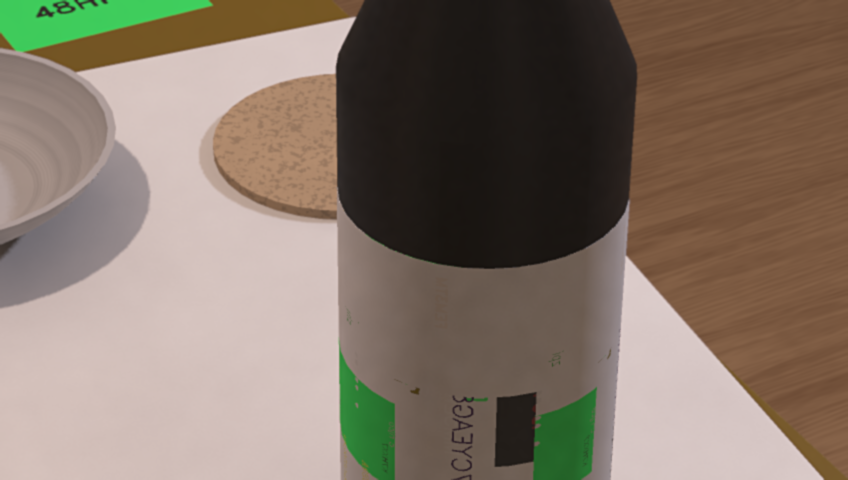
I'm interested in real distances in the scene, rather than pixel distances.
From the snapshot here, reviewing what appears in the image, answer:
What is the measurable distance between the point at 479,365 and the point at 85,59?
0.415m

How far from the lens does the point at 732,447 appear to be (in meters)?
0.781

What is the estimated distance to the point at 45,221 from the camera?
855mm

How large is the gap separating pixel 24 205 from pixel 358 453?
0.274 metres

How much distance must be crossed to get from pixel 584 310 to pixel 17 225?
283mm

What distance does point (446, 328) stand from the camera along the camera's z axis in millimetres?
611

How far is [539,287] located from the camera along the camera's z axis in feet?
1.987

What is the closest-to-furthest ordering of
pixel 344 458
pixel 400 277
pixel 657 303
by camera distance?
pixel 400 277
pixel 344 458
pixel 657 303

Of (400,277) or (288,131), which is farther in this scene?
(288,131)

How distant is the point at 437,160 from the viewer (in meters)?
0.584

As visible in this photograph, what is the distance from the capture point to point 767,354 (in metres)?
1.972

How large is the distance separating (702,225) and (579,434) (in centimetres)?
150.1

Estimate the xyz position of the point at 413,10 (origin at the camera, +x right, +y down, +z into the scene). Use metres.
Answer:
(-0.003, -0.055, 0.580)

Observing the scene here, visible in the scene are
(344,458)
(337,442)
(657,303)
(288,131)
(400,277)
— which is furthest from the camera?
(288,131)

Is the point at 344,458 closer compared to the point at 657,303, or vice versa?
the point at 344,458

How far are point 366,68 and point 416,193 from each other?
1.29 inches

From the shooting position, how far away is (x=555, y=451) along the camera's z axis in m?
0.639

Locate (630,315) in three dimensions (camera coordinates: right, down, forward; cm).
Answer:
(7.2, 2.6, 84.1)

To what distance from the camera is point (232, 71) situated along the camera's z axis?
0.978 meters

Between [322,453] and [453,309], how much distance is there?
7.12 inches

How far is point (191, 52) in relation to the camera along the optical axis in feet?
3.250

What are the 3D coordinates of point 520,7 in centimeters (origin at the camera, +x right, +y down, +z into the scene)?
(2.3, -5.5, 57.4)
